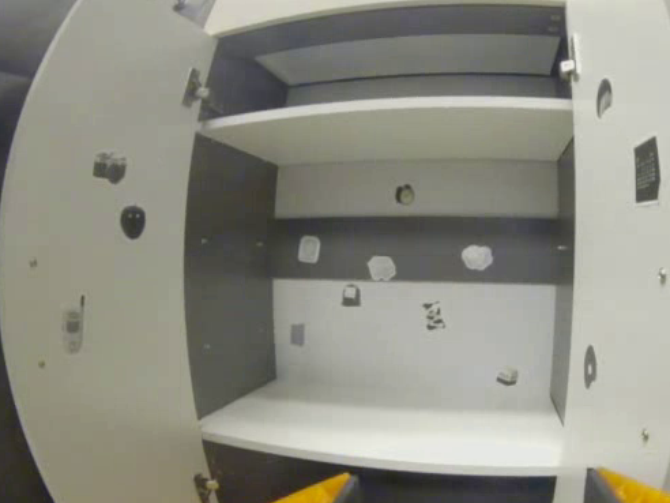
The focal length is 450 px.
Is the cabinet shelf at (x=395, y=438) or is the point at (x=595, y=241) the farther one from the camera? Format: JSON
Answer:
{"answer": "cabinet shelf at (x=395, y=438)"}
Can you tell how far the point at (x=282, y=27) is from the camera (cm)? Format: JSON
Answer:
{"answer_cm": 53.3}
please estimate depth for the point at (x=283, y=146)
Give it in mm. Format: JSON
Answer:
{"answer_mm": 666}
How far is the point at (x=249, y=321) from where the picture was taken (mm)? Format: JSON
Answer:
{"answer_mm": 726}
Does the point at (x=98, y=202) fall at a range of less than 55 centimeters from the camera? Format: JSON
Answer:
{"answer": true}
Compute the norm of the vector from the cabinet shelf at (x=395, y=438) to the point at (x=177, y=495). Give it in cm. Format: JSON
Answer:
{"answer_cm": 31.0}
